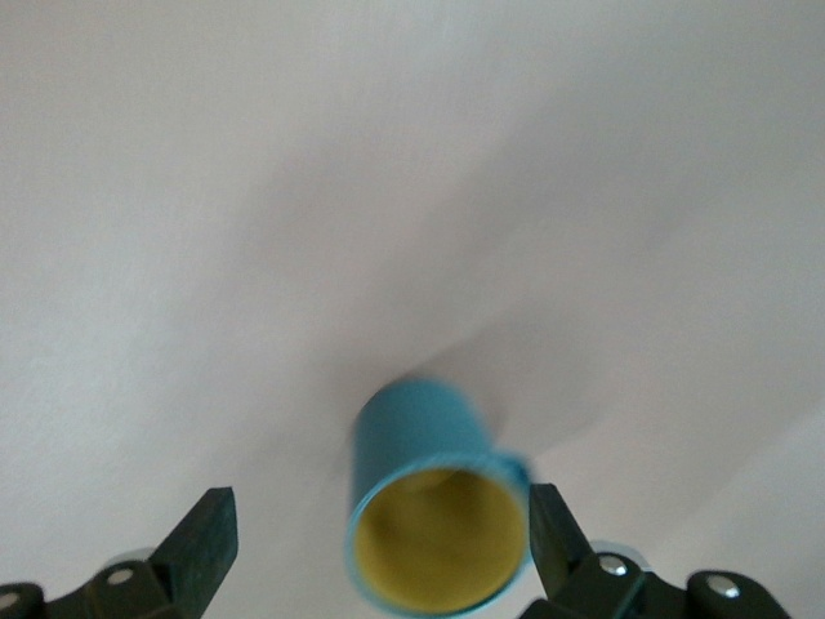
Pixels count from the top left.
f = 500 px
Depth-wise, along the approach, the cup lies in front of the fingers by 8.8 cm.
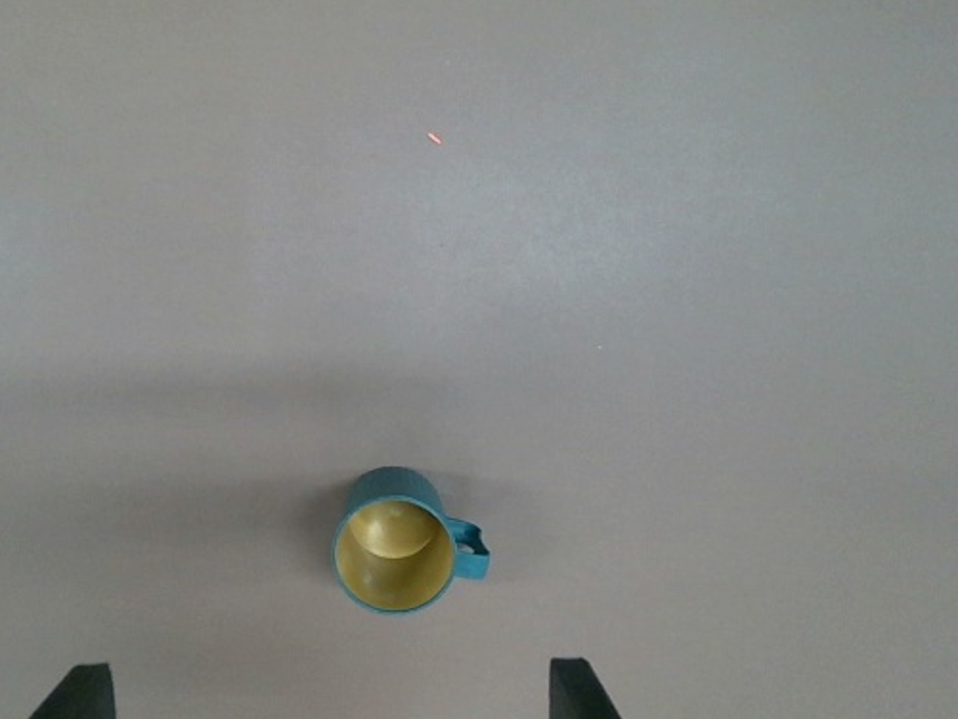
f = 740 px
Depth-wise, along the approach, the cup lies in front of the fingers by 40.0 cm.
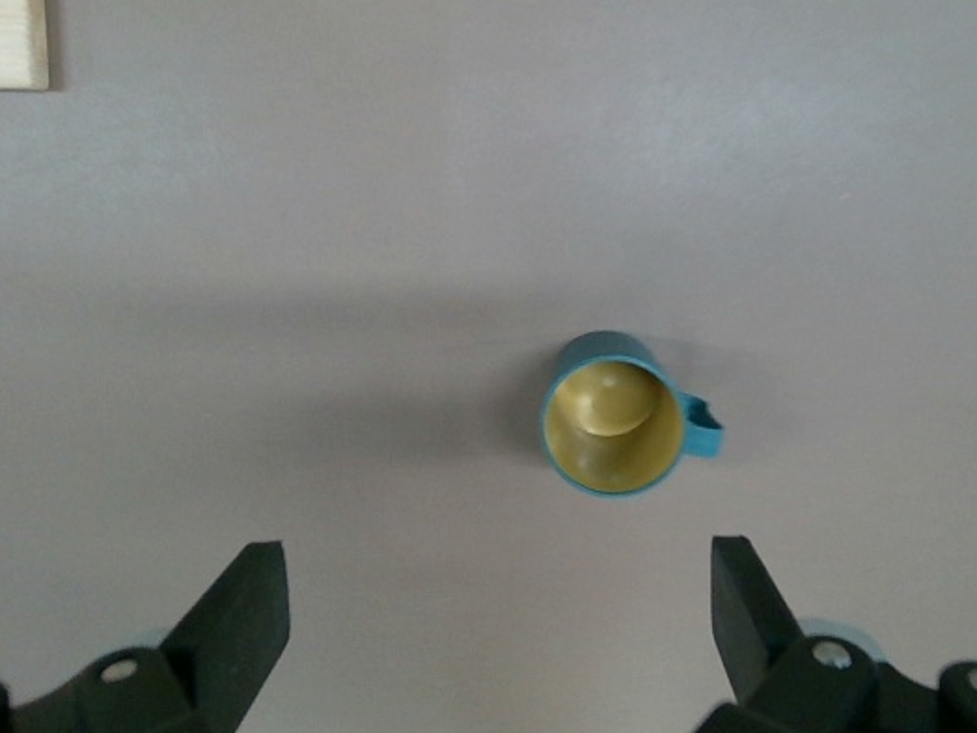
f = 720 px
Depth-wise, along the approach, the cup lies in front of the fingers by 32.1 cm.
